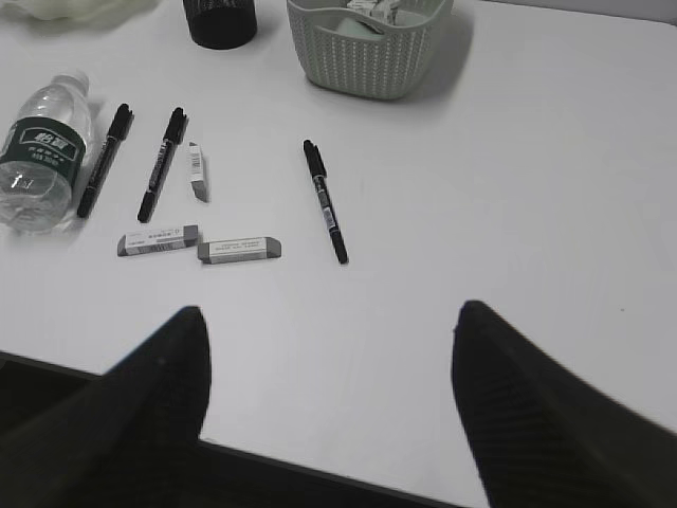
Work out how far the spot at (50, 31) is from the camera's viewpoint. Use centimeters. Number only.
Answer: 60.5
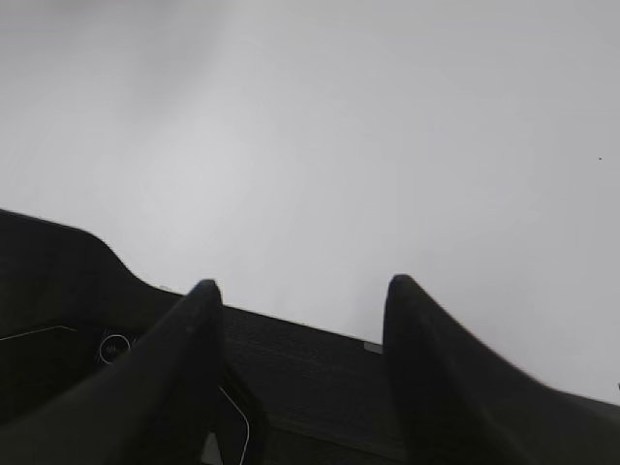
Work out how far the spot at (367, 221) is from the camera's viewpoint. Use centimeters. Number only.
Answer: 31.2
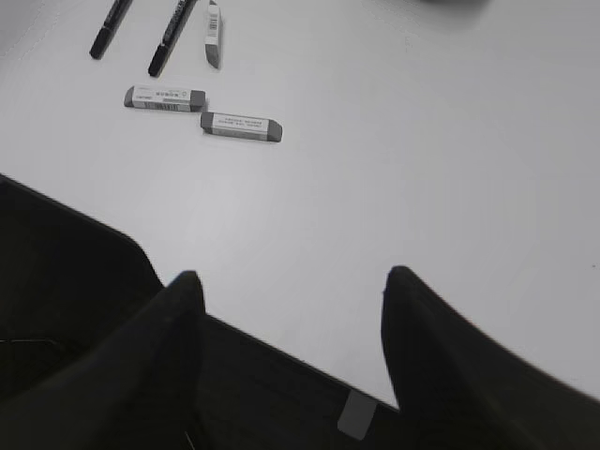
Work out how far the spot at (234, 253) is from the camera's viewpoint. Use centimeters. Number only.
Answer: 33.0
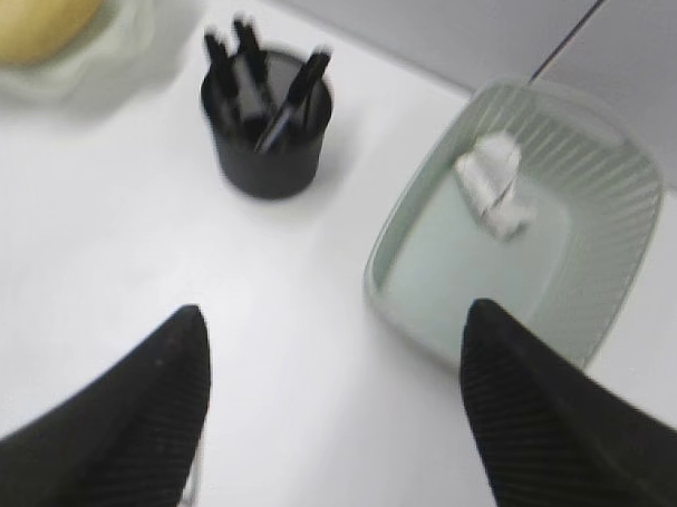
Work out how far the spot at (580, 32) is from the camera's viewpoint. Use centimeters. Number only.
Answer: 36.8
